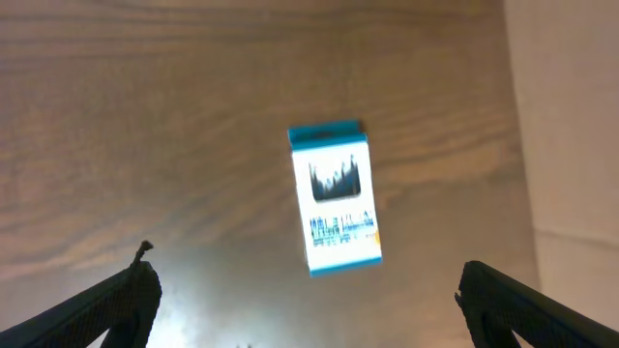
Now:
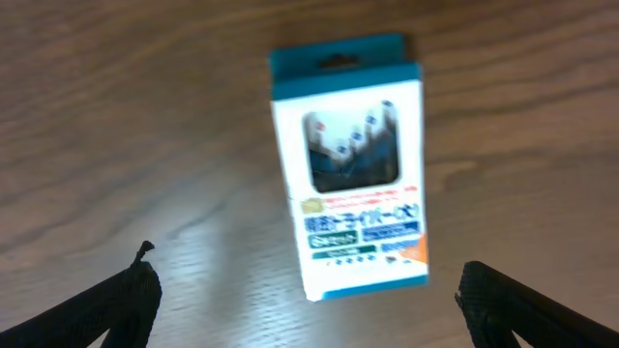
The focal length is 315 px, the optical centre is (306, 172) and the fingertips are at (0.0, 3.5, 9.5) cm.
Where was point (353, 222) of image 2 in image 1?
[336, 220]
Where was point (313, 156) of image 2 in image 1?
[313, 183]
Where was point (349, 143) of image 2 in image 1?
[332, 177]
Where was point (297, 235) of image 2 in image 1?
[304, 230]
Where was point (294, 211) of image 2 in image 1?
[303, 214]
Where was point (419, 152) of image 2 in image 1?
[369, 180]
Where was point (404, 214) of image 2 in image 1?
[365, 217]
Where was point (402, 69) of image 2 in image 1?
[358, 136]
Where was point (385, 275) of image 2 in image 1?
[356, 256]
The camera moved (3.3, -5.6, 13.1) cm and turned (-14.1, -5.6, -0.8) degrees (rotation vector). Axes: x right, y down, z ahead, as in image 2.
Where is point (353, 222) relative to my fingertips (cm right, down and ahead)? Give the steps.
In image 1: (336, 220)
Lens distortion: small
Without the rotation = (336, 220) rotated by (14.1, 5.6, 0.8) degrees = (367, 143)
Disparity in y = 143 - 222 = -79 px
Pixels from centre = 143 - 172 = -29 px
Depth = (focal length × move down - pixels from centre × move ahead) / disparity = (315 × (-5.6) - (-29) × 13.1) / (-79) = (-1764 - (-379.9)) / (-79) = -1384.1 / (-79) = 17.5 cm
Right of the camera = (x - centre x) × depth / focal length = (353 - 306) × 17.5 / 315 = 2.6 cm
Down from the camera = (y - centre y) × depth / focal length = (222 - 172) × 17.5 / 315 = 2.8 cm
Offset = (right, down, depth) - fingertips = (2.6, 2.8, 17.5) - (0.0, 3.5, 9.5) = (2.6, -0.7, 8.0) cm
Between the fingers? no
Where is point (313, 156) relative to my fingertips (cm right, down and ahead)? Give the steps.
In image 1: (313, 183)
Lens distortion: small
Without the rotation = (313, 183) rotated by (14.1, 5.6, 0.8) degrees = (345, 105)
Disparity in y = 105 - 156 = -51 px
Pixels from centre = 105 - 172 = -67 px
Depth = (focal length × move down - pixels from centre × move ahead) / disparity = (315 × (-5.6) - (-67) × 13.1) / (-51) = (-1764 - (-877.7)) / (-51) = -886.3 / (-51) = 17.4 cm
Right of the camera = (x - centre x) × depth / focal length = (313 - 306) × 17.4 / 315 = 0.4 cm
Down from the camera = (y - centre y) × depth / focal length = (156 - 172) × 17.4 / 315 = -0.9 cm
Offset = (right, down, depth) - fingertips = (0.4, -0.9, 17.4) - (0.0, 3.5, 9.5) = (0.4, -4.4, 7.9) cm
Between the fingers? no
